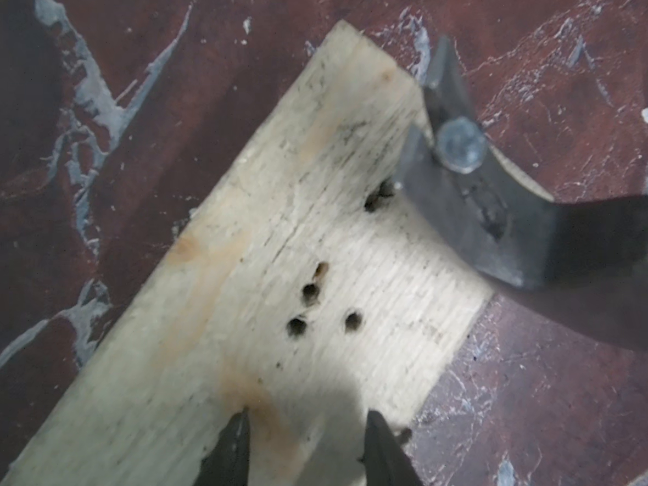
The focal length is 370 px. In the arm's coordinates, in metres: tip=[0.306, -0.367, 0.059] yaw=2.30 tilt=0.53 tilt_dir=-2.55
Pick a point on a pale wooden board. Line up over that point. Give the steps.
Pale wooden board: at (236, 288)
Where the gripper would land: (305, 416)
Gap right in the picture ≈ -0.018 m
Gap up in the picture ≈ 0.032 m
Picture right, in the arm's axes = (cos(yaw), sin(yaw)) = (cos(2.30), sin(2.30)) = (-0.666, 0.746)
Picture up, in the arm's axes = (-sin(yaw), cos(yaw)) = (-0.746, -0.666)
Move = gap right × picture right + gap up × picture up = -0.018 × (-0.666, 0.746) + 0.032 × (-0.746, -0.666) = (-0.012, -0.035) m
Goal = tip + move = (0.306, -0.367) + (-0.012, -0.035) = (0.294, -0.402) m
Length of the move = √((-0.012)² + (-0.035)²) = 0.037 m
Lined up before the move (within 0.02 m)? 0.037 ≥ 0.02, so no
